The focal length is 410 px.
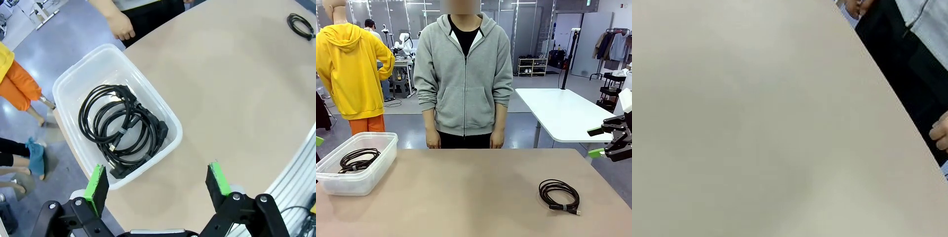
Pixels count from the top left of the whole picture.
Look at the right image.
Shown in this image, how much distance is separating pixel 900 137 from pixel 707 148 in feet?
0.928

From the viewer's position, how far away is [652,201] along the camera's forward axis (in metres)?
0.414

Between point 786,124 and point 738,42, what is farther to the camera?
point 738,42

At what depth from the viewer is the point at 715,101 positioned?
521 millimetres

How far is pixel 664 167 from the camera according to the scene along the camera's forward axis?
44.3 cm

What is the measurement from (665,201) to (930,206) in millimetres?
349

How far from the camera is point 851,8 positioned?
37.14 inches

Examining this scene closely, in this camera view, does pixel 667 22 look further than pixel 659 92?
Yes

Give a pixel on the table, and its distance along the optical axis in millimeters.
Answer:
[659, 99], 497 millimeters

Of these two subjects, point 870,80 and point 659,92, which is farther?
point 870,80

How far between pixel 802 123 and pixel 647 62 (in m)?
0.224

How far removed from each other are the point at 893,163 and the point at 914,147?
5.5 centimetres

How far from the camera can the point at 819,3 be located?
2.391 feet

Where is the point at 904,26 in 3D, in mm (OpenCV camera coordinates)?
(231, -190, 794)

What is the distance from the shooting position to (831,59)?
0.641 m

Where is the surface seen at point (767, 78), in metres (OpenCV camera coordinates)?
(-0.032, -0.057, 0.572)

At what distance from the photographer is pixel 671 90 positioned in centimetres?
51.0

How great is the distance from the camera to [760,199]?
0.457m
